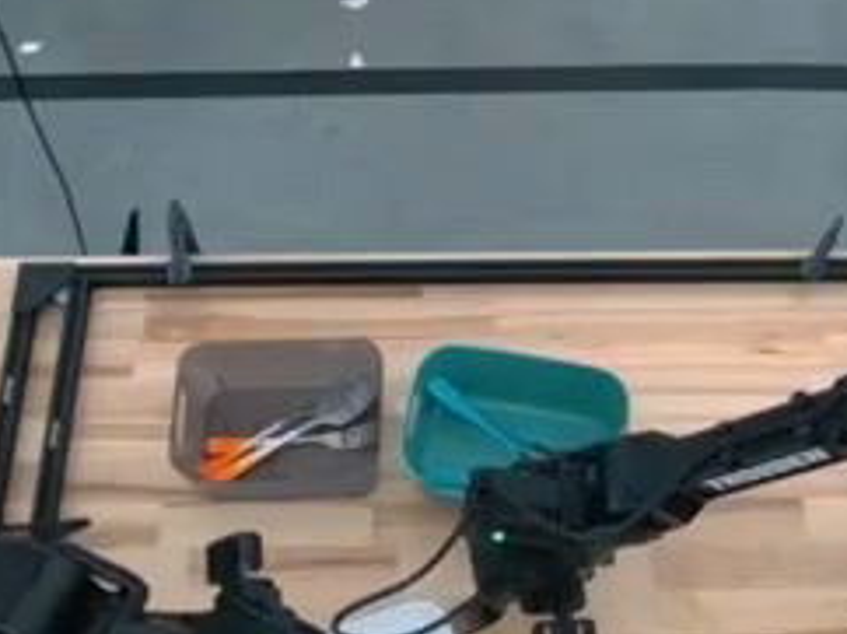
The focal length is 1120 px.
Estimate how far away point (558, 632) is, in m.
0.946
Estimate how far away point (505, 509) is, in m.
0.856
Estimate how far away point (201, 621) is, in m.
0.801
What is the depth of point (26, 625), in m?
0.709
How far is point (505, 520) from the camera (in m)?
0.857
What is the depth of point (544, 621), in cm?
94.9
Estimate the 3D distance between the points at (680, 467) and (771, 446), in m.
0.073
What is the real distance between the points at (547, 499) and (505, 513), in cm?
3.4
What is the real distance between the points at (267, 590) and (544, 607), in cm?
28.3
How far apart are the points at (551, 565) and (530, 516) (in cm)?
7.7
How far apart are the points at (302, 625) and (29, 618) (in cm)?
23.3
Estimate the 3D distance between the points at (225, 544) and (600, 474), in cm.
29.2
